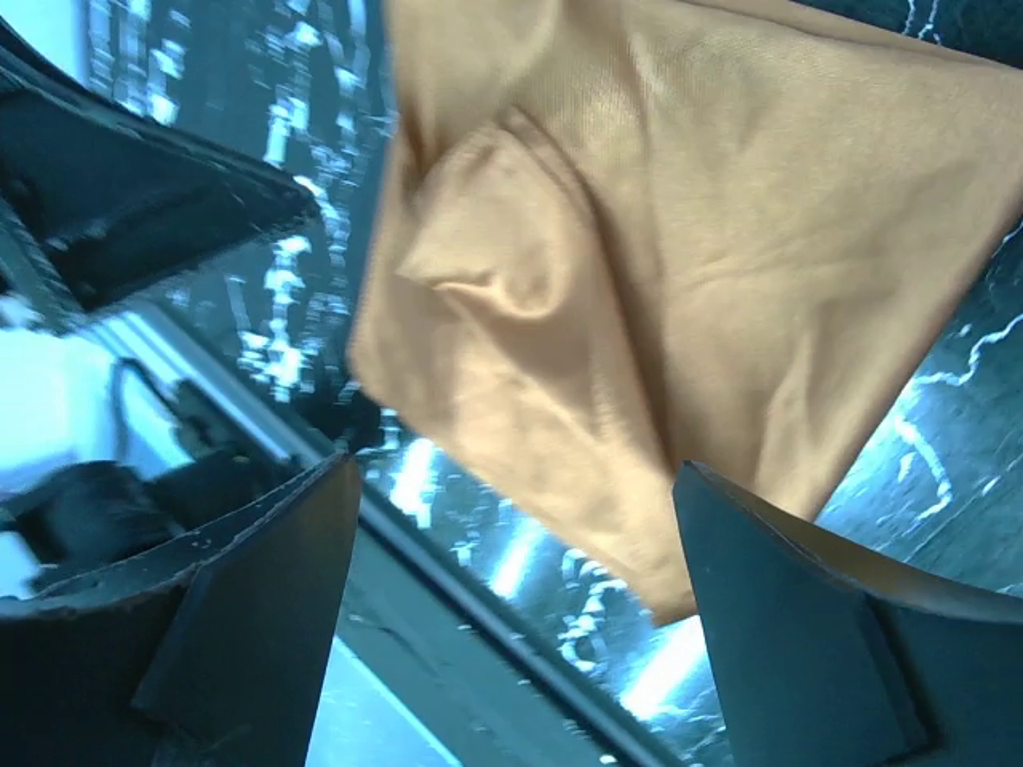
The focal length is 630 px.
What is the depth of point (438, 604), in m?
0.402
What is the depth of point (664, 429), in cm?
26.5
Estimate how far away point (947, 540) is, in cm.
22.0
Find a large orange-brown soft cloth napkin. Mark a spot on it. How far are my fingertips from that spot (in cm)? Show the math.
Where the fingertips would meet: pixel (510, 472), depth ≈ 14.9 cm
Large orange-brown soft cloth napkin: pixel (683, 230), depth ≈ 23.9 cm
Ahead = object depth − fingertip depth = 23.9 − 14.9 = 9.0 cm
Right of the fingertips ≈ 6.5 cm
Down from the fingertips ≈ -8.0 cm
Straight-line distance = √(ahead² + right² + down²) = √(9.0² + 6.5² + (-8.0)²) = 13.7 cm
